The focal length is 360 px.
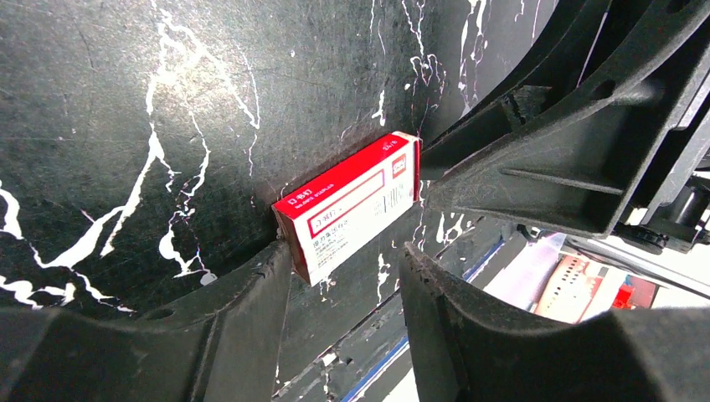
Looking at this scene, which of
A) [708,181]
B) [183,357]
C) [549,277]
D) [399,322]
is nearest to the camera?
[183,357]

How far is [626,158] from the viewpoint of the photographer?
0.145 metres

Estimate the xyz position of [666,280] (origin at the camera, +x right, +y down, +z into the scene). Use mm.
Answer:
(586, 140, 657)

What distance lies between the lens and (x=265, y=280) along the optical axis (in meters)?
0.105

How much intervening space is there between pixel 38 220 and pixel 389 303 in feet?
0.670

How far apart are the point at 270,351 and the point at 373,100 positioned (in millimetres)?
106

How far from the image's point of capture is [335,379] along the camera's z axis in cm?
23.6

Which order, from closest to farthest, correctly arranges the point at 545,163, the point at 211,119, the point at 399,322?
the point at 211,119
the point at 545,163
the point at 399,322

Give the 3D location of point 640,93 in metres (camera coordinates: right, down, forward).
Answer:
(0.108, -0.041, 0.132)

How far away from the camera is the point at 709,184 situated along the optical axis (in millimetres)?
346

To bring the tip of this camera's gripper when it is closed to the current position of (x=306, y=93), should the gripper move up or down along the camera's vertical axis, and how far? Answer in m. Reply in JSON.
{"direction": "up", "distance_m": 0.057}

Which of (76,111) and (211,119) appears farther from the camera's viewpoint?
(211,119)

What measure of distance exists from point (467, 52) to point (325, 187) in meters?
0.117

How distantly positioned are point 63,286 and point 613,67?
7.58 inches

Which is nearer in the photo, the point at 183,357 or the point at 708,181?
the point at 183,357

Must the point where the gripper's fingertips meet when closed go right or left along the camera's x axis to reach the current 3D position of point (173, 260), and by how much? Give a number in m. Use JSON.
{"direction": "left", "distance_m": 0.054}

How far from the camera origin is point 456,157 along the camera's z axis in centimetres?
19.0

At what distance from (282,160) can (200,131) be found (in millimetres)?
33

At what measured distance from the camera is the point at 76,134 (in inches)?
3.34

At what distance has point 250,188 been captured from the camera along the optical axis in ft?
0.419

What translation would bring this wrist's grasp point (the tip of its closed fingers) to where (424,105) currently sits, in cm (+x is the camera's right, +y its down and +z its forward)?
(4.1, -6.8, 3.5)

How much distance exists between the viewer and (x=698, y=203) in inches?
13.67

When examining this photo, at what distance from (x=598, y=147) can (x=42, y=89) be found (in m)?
0.188

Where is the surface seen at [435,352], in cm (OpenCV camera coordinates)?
(2.1, 3.5, 8.5)

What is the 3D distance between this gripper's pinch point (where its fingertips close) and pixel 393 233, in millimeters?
70

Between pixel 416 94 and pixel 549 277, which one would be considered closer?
pixel 416 94

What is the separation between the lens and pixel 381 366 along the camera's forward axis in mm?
283
